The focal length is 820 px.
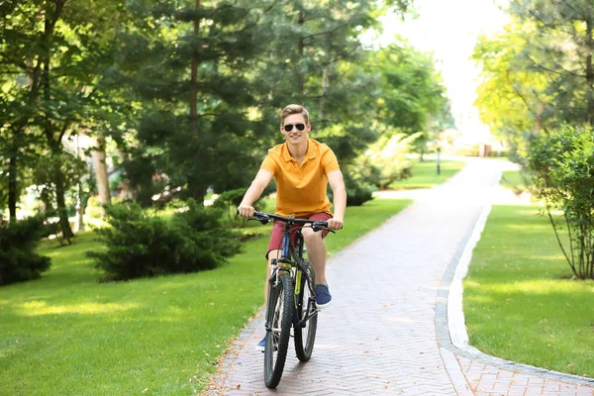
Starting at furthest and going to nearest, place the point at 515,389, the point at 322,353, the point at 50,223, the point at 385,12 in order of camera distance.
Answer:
the point at 385,12
the point at 50,223
the point at 322,353
the point at 515,389

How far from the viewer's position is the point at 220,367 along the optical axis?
703 centimetres

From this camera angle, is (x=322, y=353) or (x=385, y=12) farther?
(x=385, y=12)

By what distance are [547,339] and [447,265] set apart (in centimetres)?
615

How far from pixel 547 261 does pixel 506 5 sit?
26.8ft

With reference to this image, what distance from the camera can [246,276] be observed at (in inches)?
531

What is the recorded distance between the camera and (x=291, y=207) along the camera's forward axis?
6.74 metres

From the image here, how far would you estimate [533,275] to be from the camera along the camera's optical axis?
42.1 feet

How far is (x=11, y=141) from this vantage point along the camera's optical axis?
17500mm

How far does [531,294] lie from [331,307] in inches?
110

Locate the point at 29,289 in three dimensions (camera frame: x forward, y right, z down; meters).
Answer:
(14.80, -4.86, 1.66)

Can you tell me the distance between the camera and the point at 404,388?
20.8 feet

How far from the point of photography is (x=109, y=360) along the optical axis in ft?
24.0

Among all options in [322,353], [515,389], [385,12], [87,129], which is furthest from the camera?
[385,12]

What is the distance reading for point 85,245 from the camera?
24.0m

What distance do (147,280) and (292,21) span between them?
45.2ft

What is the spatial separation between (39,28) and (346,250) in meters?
10.4

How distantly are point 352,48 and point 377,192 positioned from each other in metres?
17.4

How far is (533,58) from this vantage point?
66.1 feet

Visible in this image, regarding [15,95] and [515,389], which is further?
[15,95]

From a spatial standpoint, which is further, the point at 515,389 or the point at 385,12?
the point at 385,12

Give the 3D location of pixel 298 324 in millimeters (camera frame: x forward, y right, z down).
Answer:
(6551, 12, 1014)

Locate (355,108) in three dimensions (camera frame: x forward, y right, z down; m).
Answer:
(26.23, 1.90, -2.88)
